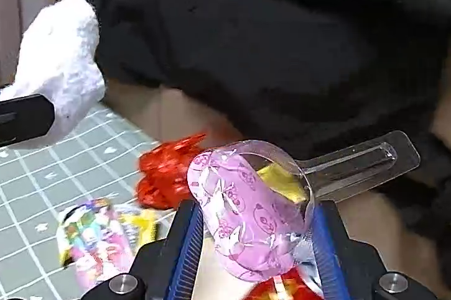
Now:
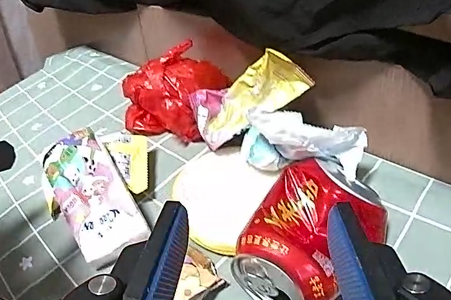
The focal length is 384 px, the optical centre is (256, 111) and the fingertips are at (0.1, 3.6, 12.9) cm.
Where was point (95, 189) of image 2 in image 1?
[108, 254]
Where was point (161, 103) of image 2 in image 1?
[171, 186]
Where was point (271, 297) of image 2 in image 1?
out of view
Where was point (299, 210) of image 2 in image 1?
out of view
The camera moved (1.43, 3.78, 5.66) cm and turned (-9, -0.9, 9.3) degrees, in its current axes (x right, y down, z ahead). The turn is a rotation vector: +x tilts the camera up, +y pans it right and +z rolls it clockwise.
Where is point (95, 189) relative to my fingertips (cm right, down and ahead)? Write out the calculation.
Same point in image 1: (108, 254)
Lens distortion: large, but it has little effect on this depth
Without the rotation = (108, 254) rotated by (9, 0.9, -9.3) degrees = (141, 208)
Parallax in x = 141 - 95 = 46 px
Pixels from centre = 141 - 256 = -115 px
Depth = (focal length * move right - pixels from centre * move ahead) / parallax = (384 * 1.43 - (-115) * 5.66) / 46 = (549.12 - (-650.9)) / 46 = 1200.02 / 46 = 26.1 cm
Right of the camera ~ -11.8 cm
Down from the camera ~ 5.7 cm
Offset = (right, down, depth) - fingertips = (-11.8, 5.7, 26.1) - (0.1, 3.6, 12.9) = (-11.9, 2.1, 13.2) cm
Between the fingers? no
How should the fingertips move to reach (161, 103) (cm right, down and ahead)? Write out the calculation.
Same point in image 1: (171, 186)
Lens distortion: too large to triangulate
Estimated depth ~ 35.2 cm
Right of the camera ~ -8.9 cm
Down from the camera ~ -0.7 cm
Offset = (right, down, depth) - fingertips = (-8.9, -0.7, 35.2) - (0.1, 3.6, 12.9) = (-9.0, -4.3, 22.3) cm
Between the fingers? no
